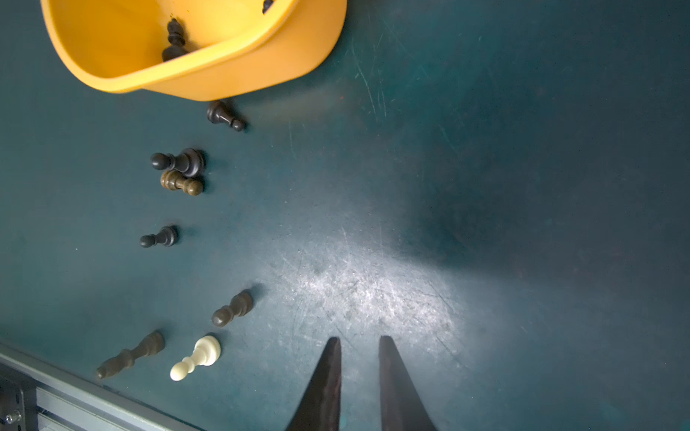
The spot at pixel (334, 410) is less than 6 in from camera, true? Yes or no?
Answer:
yes
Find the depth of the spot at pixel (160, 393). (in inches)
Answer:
Its depth is about 9.6 in.
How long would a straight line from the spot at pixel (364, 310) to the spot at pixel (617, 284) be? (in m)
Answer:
approx 0.142 m
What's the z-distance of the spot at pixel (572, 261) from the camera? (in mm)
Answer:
About 137 mm.
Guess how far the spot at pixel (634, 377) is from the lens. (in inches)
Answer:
5.3 in, roughly.
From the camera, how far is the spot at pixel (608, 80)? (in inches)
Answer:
4.9 in or so.
